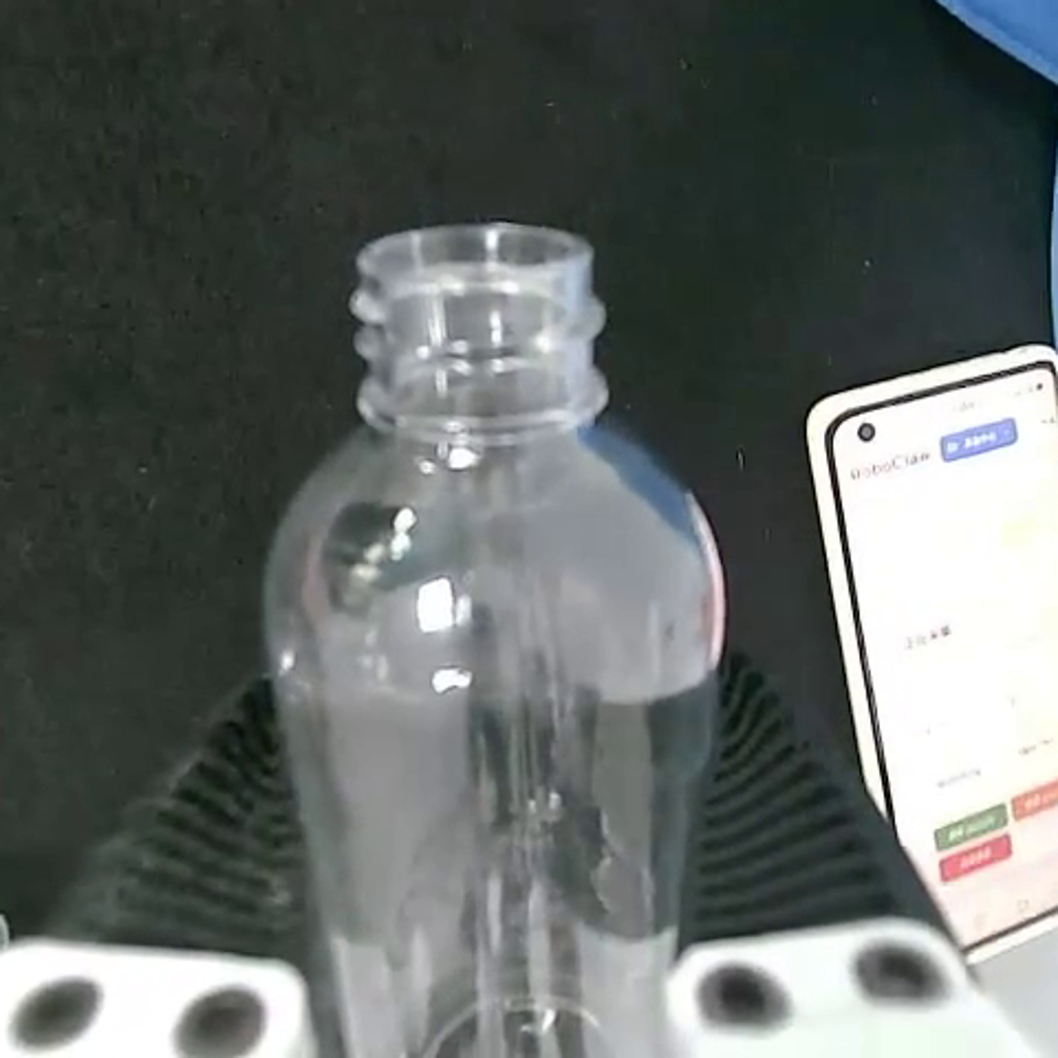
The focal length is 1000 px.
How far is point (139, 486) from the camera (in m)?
0.205
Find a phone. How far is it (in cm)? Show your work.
Pixel: (942, 468)
Opposite edges: (929, 370), (1015, 943)
Apparent span = √((1015 − 929)² + (943 − 370)²) = 579 px
Real span ≈ 15.8 cm
Distance = focal length × real span ÷ apparent span = 1000 × 15.8 ÷ 579 = 27.3 cm
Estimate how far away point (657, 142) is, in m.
0.228
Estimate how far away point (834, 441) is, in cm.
24.6
